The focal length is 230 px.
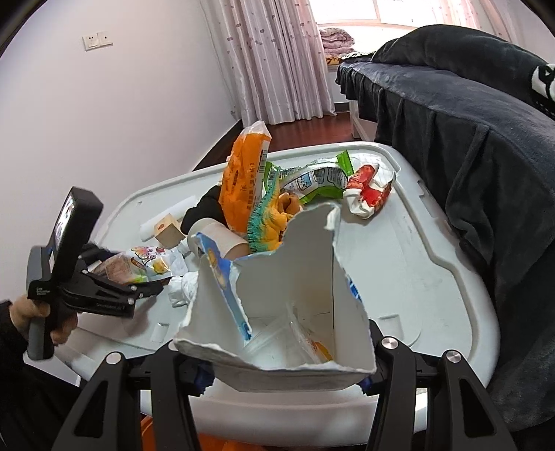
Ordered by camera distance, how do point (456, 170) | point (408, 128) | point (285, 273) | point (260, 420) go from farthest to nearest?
point (408, 128) → point (456, 170) → point (260, 420) → point (285, 273)

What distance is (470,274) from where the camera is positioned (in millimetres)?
157

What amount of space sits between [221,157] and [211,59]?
868 millimetres

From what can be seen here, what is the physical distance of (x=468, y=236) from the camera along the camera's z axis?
16.3 centimetres

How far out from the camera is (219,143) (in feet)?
5.277

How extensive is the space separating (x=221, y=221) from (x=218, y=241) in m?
0.066

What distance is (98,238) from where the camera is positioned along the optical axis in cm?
40.0

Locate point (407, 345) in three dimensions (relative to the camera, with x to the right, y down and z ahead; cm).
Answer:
(10.2, 9.2, 13.8)

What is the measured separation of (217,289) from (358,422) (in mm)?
137

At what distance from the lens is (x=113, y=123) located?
68.5 cm

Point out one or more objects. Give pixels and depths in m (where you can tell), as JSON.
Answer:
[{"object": "bottle", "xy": [141, 265], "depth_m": 0.240}, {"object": "torn white paper bag", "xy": [292, 277], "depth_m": 0.101}, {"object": "dark blanket", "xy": [485, 137]}]

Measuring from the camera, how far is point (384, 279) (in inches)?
7.57

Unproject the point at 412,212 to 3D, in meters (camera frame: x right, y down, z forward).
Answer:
(0.164, -0.019, 0.242)

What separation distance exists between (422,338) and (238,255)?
0.601 ft

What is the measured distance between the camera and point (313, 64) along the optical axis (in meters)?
1.518

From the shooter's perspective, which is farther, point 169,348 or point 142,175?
point 142,175

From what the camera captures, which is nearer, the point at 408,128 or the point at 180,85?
the point at 408,128

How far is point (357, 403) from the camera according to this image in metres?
0.118
